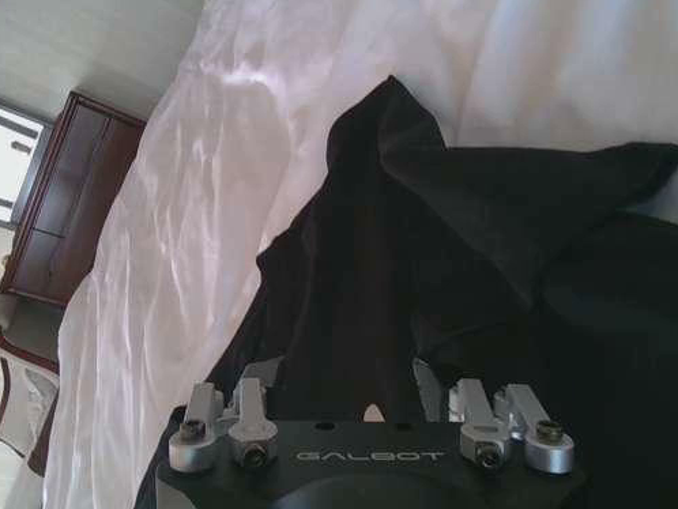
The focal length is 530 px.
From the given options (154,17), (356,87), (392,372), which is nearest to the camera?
(392,372)

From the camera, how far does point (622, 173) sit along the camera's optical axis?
0.648ft

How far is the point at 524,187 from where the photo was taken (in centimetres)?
21.1

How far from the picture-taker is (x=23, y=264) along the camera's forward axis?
2.775m

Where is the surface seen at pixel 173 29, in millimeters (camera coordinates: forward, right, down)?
(3138, -986, -1346)

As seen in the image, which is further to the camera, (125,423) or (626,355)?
(125,423)

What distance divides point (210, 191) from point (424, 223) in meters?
0.410

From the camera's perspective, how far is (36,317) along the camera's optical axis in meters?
2.928

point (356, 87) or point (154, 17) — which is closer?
point (356, 87)

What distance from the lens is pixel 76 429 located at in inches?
36.10

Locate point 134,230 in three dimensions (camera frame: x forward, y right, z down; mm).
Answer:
(1073, -416, -49)

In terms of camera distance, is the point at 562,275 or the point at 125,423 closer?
the point at 562,275

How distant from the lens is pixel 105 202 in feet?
9.294

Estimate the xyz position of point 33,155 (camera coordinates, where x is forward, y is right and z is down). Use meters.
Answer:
(3.020, -1.766, -0.572)

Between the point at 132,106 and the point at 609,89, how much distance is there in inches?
131.97

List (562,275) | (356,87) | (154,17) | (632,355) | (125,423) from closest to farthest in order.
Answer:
(632,355)
(562,275)
(356,87)
(125,423)
(154,17)

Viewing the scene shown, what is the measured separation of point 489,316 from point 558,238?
0.055m

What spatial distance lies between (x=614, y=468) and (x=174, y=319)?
528mm

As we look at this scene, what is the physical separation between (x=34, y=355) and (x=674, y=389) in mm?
3064

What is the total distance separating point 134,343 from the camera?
28.76 inches

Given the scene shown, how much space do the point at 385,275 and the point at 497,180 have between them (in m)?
0.110

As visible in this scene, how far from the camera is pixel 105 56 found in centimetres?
304.1

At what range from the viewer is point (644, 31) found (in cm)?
21.9
